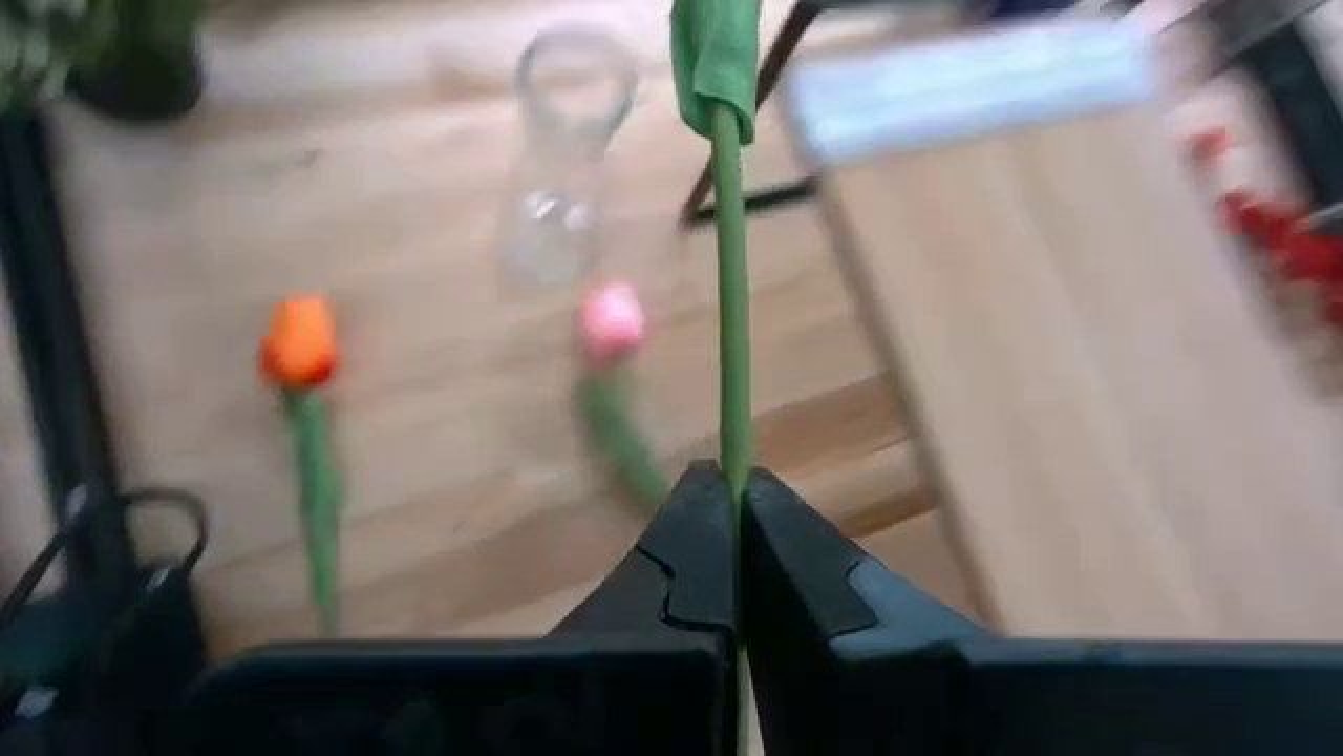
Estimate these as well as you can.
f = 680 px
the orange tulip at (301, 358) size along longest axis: 4 cm
